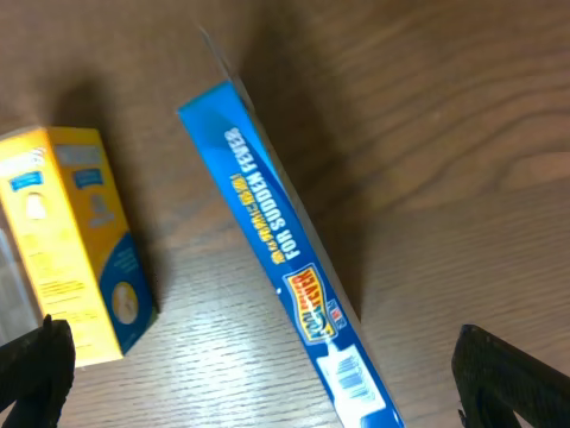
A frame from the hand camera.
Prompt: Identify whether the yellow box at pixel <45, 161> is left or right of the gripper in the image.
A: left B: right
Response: A: left

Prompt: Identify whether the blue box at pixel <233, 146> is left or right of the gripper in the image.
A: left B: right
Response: A: left

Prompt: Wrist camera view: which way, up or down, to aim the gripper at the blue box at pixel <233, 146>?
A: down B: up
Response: B: up

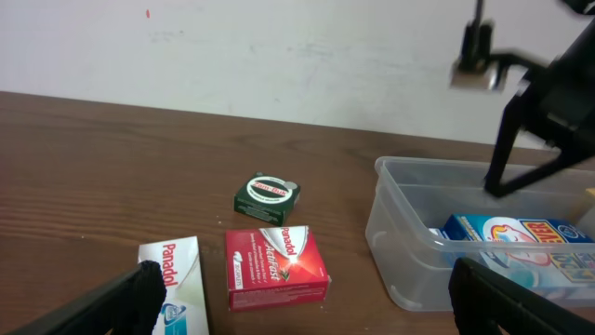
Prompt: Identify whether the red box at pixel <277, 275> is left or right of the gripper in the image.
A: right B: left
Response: B: left

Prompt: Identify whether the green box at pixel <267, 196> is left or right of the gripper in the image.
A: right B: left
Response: B: left

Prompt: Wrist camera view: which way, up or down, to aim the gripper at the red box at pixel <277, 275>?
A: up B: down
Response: B: down

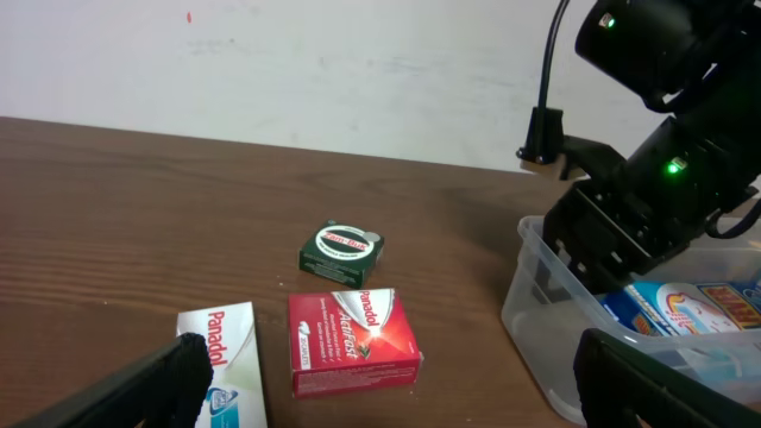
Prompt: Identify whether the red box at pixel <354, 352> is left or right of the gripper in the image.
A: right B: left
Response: B: left

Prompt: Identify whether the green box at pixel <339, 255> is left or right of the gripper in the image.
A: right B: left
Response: B: left

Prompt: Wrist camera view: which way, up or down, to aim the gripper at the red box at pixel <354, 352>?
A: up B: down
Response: B: down

